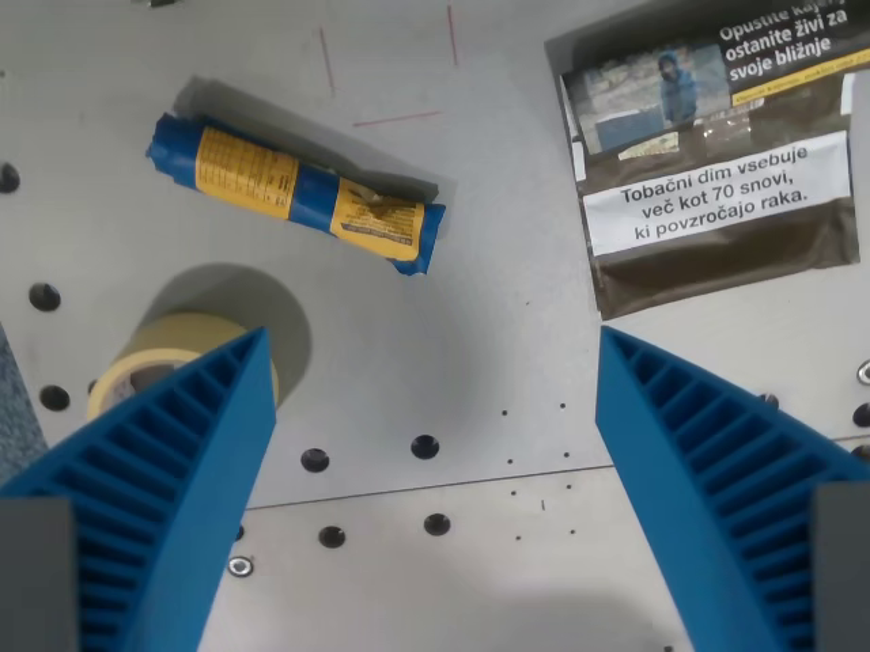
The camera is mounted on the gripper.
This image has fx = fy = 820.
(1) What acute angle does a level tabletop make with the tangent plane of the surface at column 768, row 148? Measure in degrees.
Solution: 7°
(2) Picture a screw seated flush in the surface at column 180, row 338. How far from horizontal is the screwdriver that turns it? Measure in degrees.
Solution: 1°
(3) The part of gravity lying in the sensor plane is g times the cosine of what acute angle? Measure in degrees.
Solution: 66°
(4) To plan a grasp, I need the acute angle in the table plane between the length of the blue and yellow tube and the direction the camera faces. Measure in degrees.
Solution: 69°
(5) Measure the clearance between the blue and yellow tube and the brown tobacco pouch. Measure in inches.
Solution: 2.9 inches
